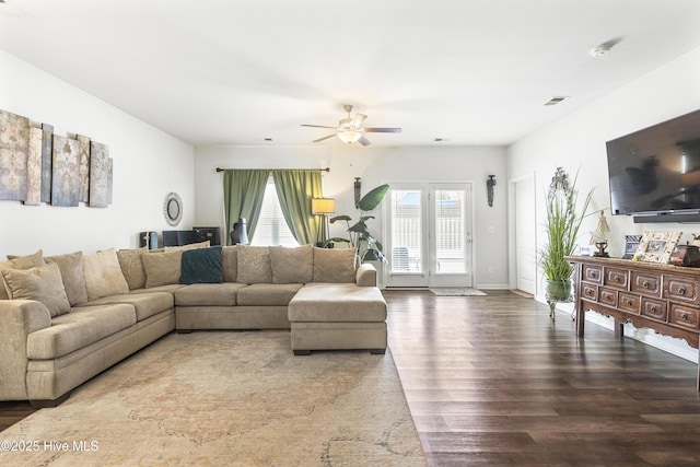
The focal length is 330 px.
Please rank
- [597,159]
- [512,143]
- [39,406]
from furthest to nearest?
[512,143]
[597,159]
[39,406]

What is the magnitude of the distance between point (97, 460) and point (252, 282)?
103 inches

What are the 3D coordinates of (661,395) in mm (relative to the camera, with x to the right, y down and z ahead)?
(2164, 1126, 2318)

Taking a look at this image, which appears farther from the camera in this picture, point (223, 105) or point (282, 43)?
point (223, 105)

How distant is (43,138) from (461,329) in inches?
185

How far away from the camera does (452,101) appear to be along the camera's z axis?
159 inches

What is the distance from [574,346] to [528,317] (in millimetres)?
1018

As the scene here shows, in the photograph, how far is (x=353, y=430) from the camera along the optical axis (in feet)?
6.32

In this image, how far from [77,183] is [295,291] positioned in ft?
8.64

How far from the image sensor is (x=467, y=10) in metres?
2.33

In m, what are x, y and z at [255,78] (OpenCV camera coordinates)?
(-0.97, -1.58, 3.40)

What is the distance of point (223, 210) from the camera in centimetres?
629

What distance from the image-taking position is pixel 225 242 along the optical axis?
6.36 m

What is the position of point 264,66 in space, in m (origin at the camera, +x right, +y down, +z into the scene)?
(-0.81, -1.59, 3.16)

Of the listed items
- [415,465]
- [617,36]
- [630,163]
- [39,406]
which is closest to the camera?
[415,465]

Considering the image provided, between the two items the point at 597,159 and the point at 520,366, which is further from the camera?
the point at 597,159

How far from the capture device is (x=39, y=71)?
3.22 m

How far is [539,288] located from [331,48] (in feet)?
15.6

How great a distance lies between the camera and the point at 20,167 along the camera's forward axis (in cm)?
296

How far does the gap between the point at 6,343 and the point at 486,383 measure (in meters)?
3.33

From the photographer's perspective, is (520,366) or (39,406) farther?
(520,366)

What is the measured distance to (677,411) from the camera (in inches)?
83.1

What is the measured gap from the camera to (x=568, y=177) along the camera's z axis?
15.1 feet
